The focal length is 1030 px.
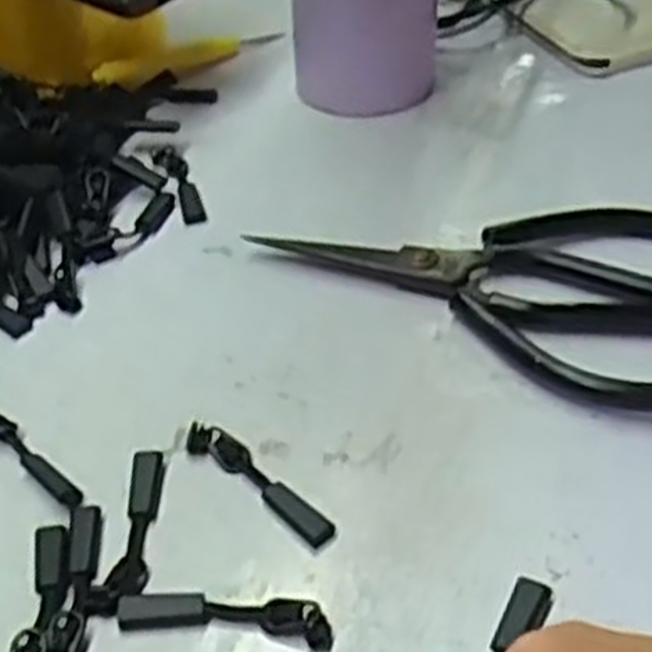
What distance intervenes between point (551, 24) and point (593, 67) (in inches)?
1.29

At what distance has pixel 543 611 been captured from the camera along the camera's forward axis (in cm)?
27.8

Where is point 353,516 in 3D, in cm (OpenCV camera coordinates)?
(0.8, 5.6, 30.3)

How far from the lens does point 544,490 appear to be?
30.7 centimetres

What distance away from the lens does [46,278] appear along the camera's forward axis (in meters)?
0.383

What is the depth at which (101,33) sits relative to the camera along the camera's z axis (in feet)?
1.624

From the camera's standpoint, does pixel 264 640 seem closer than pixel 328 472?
Yes

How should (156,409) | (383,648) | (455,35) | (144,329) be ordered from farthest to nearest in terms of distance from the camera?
(455,35) → (144,329) → (156,409) → (383,648)

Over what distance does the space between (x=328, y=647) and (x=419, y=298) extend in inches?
5.60

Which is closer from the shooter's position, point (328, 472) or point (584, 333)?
point (328, 472)

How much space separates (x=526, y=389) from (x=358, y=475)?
0.064m

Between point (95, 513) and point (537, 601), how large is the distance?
128 millimetres

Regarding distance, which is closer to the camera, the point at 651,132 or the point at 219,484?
the point at 219,484

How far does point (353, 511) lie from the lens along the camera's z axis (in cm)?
30.4

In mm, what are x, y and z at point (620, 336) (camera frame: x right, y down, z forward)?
(99, 4, 356)

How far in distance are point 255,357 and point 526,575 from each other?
0.391 ft

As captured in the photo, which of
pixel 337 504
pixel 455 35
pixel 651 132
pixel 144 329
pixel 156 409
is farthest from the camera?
pixel 455 35

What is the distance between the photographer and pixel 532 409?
1.092 ft

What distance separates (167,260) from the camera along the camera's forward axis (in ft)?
1.311

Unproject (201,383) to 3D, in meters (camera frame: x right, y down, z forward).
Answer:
(-0.042, 0.019, 0.347)

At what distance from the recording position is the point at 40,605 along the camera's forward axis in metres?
0.274

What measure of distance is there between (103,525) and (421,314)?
135mm

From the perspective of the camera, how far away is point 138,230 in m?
0.408
